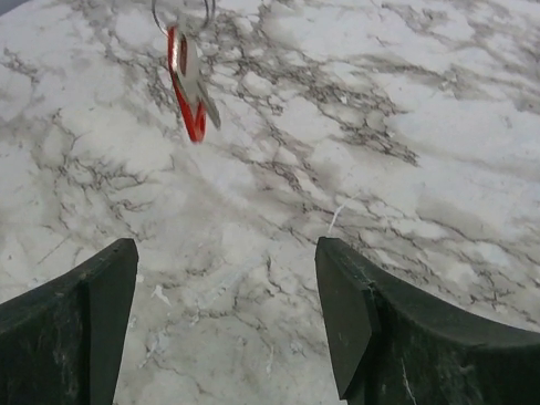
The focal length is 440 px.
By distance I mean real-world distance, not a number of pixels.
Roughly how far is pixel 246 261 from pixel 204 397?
0.296ft

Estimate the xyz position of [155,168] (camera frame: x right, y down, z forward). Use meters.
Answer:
(-0.096, -0.028, 0.361)

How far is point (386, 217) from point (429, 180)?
46 mm

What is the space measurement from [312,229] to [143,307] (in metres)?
0.128

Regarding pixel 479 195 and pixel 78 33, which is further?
pixel 78 33

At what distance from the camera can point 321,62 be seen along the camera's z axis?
414 mm

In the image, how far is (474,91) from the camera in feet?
1.212

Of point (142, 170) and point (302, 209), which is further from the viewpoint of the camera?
point (142, 170)

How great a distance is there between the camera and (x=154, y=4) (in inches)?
20.09

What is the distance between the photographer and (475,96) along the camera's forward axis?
36.5cm

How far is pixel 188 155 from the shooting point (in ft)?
1.197

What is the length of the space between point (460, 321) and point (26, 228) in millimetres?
349

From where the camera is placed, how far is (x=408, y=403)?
7.2cm

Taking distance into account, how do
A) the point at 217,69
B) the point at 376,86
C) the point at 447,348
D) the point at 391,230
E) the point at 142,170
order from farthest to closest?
the point at 217,69, the point at 376,86, the point at 142,170, the point at 391,230, the point at 447,348

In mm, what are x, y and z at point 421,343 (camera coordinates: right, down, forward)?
(23, 21, 67)

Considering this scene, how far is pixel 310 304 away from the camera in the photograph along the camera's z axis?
11.00 inches

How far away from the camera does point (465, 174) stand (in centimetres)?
32.3
